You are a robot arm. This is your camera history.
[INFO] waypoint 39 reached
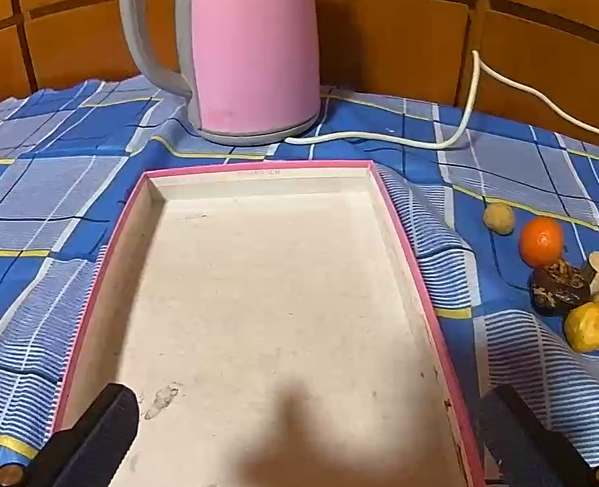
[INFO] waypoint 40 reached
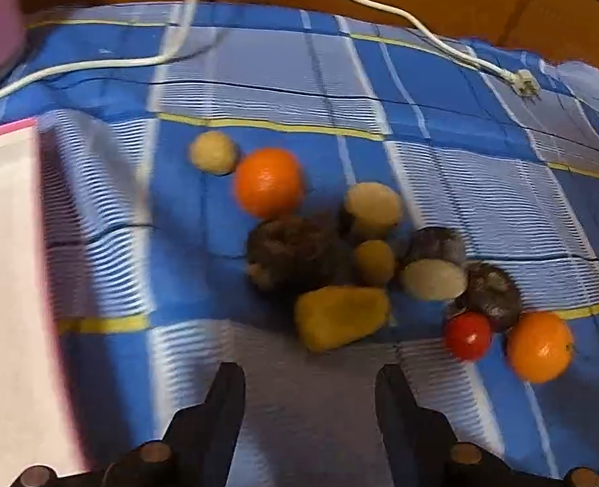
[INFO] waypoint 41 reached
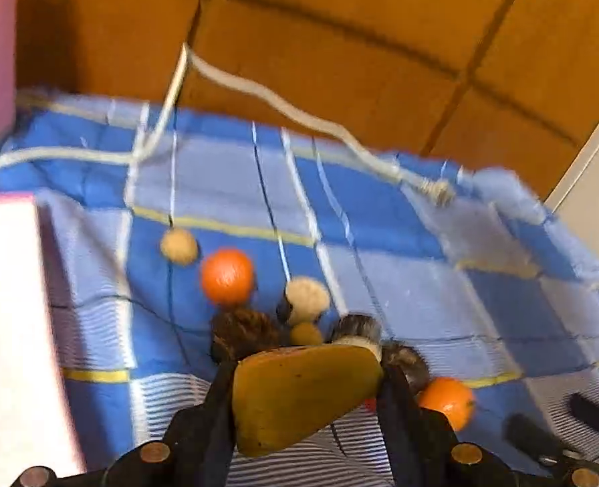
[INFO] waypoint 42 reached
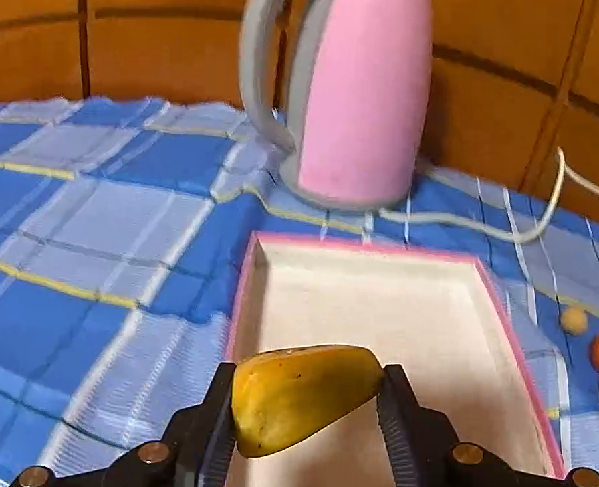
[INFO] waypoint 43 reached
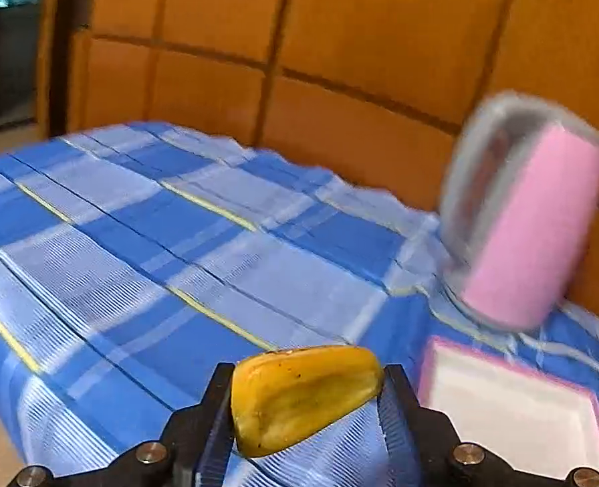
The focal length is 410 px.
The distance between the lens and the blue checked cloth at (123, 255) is 40.7 centimeters.
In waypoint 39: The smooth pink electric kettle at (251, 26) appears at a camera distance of 32.9 centimeters.
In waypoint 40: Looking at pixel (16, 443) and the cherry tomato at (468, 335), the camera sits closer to pixel (16, 443).
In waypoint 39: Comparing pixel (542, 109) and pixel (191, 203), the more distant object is pixel (542, 109).
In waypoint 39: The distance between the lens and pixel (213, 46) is 33.9 centimeters.
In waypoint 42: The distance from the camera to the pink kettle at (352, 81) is 33.0 centimeters.
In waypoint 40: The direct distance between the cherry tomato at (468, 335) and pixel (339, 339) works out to 7.1 centimeters.
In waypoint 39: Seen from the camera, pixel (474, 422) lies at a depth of 18.5 centimeters.
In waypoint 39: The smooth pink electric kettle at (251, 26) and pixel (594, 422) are 38.7 centimeters apart.
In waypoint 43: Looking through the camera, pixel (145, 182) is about 56.1 centimeters away.
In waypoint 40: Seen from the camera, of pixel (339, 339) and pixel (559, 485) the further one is pixel (339, 339).
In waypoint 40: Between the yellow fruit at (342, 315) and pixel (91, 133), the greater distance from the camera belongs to pixel (91, 133).
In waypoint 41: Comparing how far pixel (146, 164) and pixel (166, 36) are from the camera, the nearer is pixel (146, 164).
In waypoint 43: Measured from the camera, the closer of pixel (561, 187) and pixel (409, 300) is pixel (561, 187).
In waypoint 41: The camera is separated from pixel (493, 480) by 6.1 centimeters.
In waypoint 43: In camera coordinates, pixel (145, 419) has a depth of 24.5 centimeters.
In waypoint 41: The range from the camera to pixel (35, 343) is 19.5 centimeters.
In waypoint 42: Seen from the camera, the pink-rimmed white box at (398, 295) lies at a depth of 31.5 centimeters.
